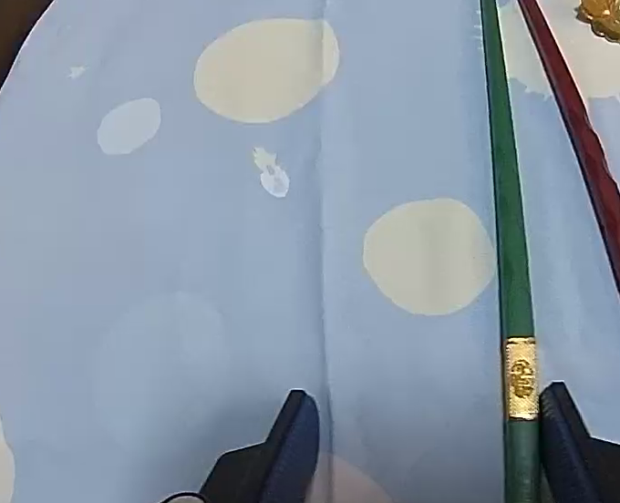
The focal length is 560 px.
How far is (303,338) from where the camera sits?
13.6 centimetres

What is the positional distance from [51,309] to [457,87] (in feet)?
0.468

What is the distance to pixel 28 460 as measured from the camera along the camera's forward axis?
13.2cm

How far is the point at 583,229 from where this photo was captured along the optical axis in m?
0.138

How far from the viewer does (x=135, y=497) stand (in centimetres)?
12.3

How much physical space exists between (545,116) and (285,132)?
0.265ft

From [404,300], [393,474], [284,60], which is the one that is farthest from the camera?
[284,60]

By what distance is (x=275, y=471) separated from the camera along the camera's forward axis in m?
0.094

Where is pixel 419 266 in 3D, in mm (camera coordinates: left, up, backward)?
(-28, -4, -140)

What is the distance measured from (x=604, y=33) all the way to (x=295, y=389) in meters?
0.164

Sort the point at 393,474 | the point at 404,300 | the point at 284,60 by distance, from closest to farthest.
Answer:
the point at 393,474 < the point at 404,300 < the point at 284,60

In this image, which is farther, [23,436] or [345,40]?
[345,40]

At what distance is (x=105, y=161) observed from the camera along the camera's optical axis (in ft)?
0.587

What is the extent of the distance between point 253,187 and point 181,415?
67 mm

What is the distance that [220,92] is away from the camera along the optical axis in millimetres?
185

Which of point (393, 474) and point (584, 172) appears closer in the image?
point (393, 474)

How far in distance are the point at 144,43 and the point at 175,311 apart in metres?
0.121

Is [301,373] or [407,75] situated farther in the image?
[407,75]

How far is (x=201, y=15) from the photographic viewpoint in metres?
0.212

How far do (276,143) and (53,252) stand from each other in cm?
7.8

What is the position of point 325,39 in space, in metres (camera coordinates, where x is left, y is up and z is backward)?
(-0.004, 0.075, -0.191)

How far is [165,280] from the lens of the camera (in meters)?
0.152

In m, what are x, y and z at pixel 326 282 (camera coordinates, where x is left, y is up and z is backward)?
(-0.004, -0.008, -0.143)
